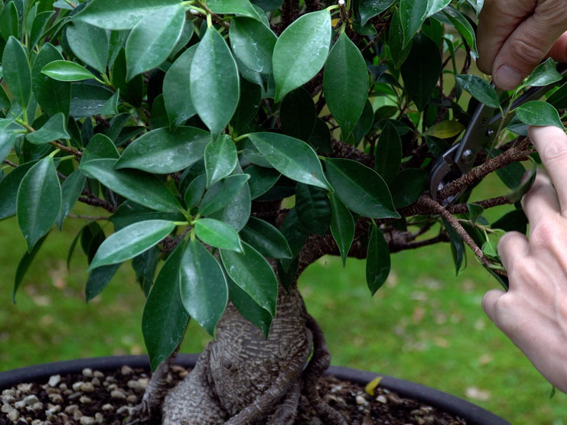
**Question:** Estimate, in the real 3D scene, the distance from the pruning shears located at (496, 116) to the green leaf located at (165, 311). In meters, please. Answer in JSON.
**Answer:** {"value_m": 0.262}

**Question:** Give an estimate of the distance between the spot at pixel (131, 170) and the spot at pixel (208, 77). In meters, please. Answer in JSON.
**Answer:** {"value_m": 0.078}

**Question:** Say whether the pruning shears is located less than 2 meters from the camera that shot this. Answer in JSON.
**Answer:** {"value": true}

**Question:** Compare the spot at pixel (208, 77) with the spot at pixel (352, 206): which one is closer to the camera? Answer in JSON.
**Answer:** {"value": "spot at pixel (208, 77)"}

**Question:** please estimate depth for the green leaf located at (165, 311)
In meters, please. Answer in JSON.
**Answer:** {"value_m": 0.568}

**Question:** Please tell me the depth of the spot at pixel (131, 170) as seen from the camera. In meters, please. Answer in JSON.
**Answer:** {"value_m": 0.581}

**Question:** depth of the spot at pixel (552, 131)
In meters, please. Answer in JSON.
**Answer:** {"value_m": 0.618}

